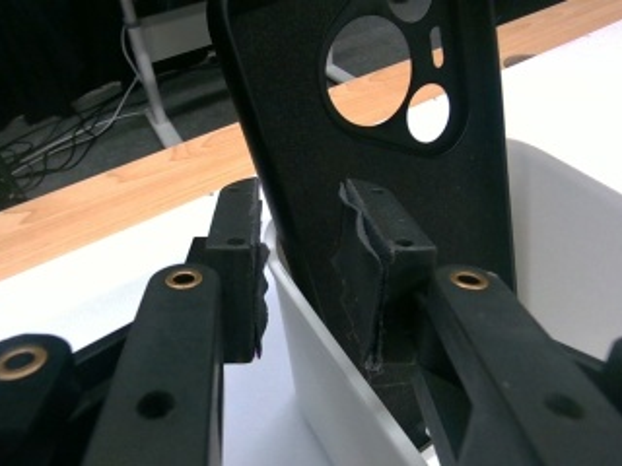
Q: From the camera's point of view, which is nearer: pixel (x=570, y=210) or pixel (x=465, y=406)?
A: pixel (x=465, y=406)
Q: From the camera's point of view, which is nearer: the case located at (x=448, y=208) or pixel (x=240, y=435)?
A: the case located at (x=448, y=208)
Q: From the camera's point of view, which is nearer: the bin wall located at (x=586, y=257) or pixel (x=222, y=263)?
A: pixel (x=222, y=263)
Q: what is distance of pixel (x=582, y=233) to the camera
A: 12.7 centimetres
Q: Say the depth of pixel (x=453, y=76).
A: 13.4 centimetres
